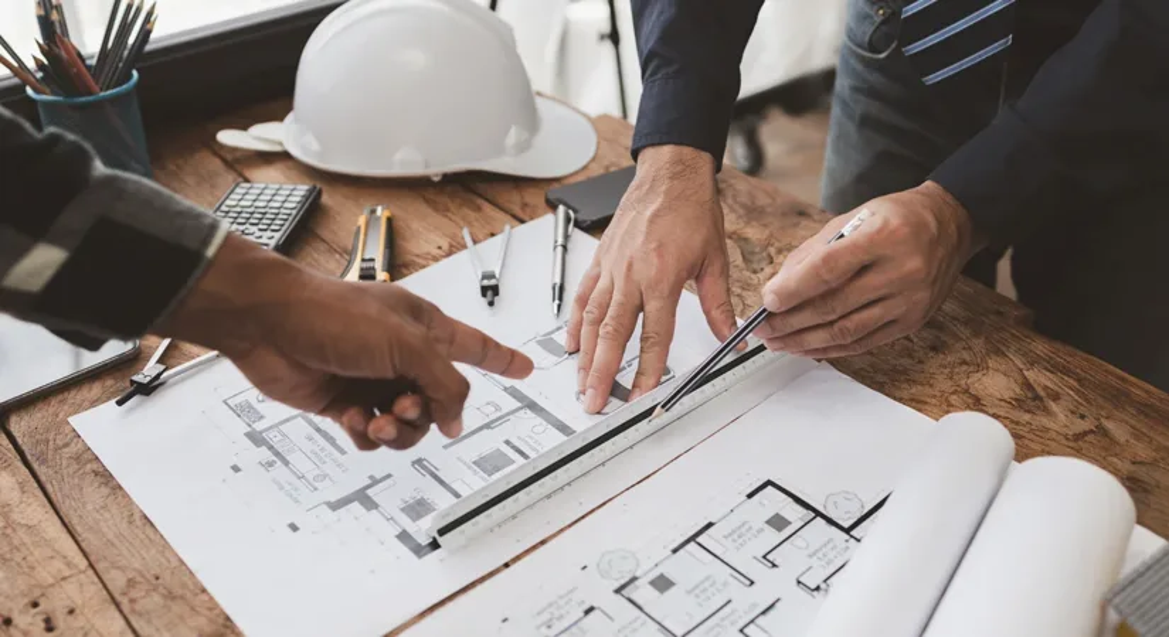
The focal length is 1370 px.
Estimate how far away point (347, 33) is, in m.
1.339
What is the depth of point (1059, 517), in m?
0.867
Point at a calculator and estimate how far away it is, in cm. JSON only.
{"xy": [267, 211], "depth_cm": 129.4}
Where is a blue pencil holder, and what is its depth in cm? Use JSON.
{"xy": [102, 125], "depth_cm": 126.4}
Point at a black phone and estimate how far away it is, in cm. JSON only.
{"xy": [593, 197], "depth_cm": 132.3}
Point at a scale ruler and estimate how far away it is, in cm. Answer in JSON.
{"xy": [583, 455], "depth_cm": 100.1}
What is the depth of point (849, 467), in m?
0.995
